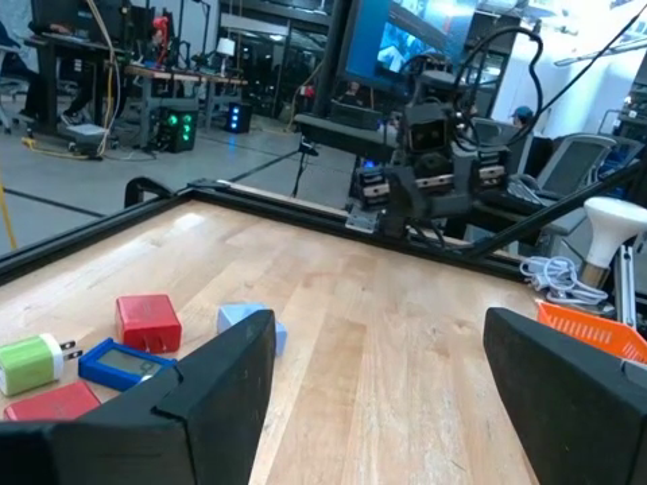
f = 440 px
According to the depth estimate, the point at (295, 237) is 71.9 cm from the camera.
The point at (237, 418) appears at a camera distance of 7.8 cm.
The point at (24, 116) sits 381.2 cm from the camera.
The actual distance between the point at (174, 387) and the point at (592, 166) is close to 195.1 cm.
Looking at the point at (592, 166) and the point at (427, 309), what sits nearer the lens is the point at (427, 309).
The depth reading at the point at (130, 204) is 73.0 cm.
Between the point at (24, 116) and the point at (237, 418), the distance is 465.5 cm.
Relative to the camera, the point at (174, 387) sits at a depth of 6.7 cm.
